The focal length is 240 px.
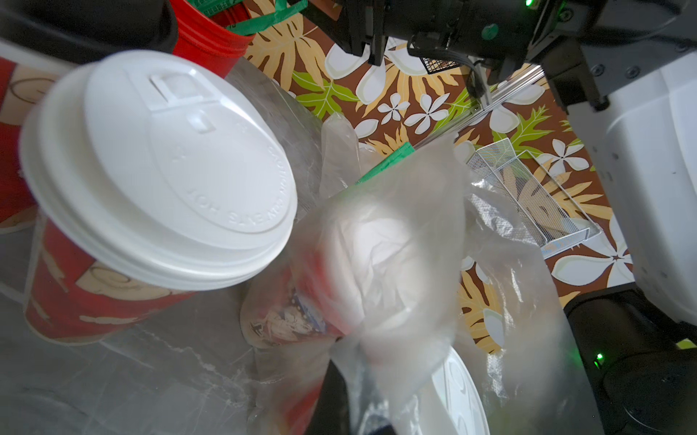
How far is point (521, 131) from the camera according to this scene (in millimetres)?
708

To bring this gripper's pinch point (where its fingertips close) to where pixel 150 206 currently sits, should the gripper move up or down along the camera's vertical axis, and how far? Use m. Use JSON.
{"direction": "up", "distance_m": 0.053}

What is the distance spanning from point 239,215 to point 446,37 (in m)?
0.180

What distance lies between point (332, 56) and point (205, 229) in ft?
1.951

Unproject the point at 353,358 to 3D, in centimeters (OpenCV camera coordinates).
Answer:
(0.2, 4.5, 8.1)

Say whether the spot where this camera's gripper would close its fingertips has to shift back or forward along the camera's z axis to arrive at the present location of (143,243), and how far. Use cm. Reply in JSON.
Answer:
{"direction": "back", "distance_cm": 2.9}

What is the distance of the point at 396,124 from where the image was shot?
0.778 meters

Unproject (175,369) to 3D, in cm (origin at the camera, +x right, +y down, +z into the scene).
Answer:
(-13.8, 11.7, 19.7)

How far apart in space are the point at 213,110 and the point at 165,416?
213mm

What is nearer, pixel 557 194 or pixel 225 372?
pixel 225 372

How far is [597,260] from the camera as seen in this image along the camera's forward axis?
539mm

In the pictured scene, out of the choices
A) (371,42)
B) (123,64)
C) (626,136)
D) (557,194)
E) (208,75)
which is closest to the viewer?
(123,64)

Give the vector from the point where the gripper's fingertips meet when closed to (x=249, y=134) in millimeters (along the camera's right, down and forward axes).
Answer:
(-43, -84, 13)

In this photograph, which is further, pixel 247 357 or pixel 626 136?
pixel 247 357

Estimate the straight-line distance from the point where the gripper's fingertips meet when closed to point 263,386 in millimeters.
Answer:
202

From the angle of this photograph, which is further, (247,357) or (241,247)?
(247,357)

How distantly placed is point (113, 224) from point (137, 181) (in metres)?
0.012

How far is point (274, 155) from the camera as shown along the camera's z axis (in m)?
0.115

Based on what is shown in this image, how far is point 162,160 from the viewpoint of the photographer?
73 millimetres

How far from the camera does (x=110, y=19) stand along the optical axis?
0.084 m

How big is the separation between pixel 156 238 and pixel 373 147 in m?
0.818

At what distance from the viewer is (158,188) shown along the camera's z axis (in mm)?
69

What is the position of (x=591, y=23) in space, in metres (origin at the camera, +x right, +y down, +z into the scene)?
(0.131, -0.096, 0.130)

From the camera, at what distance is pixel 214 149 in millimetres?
90

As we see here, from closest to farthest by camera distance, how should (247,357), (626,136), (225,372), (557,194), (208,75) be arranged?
(208,75), (626,136), (225,372), (247,357), (557,194)

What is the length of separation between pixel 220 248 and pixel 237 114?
60 millimetres

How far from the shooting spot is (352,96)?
656 mm
